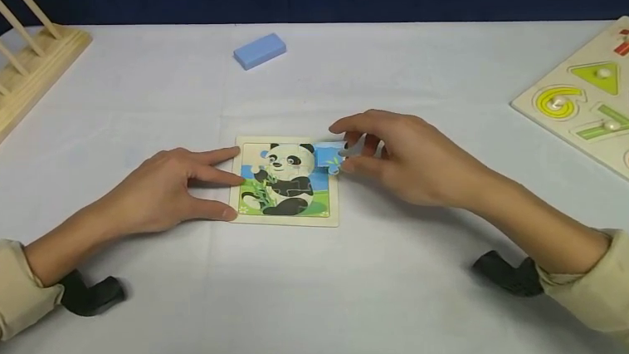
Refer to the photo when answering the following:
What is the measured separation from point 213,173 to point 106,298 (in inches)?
5.97

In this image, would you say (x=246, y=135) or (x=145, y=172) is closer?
(x=145, y=172)

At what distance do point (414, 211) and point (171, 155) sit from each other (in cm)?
24.1

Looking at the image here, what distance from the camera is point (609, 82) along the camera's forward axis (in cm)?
49.5

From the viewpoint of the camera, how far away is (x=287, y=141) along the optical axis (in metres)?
0.43

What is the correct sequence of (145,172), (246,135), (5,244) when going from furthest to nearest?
1. (246,135)
2. (145,172)
3. (5,244)

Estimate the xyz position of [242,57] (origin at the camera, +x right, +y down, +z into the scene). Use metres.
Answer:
(-0.087, -0.163, 0.472)

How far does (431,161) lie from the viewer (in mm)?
314

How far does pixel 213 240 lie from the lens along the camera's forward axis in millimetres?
382

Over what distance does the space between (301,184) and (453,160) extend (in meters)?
0.15

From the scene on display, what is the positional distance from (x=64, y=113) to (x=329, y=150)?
31.6 cm

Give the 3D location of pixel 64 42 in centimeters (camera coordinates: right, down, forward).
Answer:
(-32.6, -19.6, 46.2)

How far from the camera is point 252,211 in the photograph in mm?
397

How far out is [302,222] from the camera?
39.8 cm

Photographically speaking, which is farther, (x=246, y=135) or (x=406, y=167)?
(x=246, y=135)

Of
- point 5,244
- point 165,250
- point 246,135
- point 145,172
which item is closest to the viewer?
point 5,244

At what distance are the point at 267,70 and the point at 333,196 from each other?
0.19 m

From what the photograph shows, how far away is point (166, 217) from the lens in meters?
0.33

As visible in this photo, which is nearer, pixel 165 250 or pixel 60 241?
pixel 60 241

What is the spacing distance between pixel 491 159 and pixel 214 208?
0.29 metres

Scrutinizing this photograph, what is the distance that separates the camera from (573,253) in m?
0.29

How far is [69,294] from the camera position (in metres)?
0.30

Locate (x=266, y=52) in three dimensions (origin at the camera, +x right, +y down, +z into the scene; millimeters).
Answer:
(-59, -173, 481)
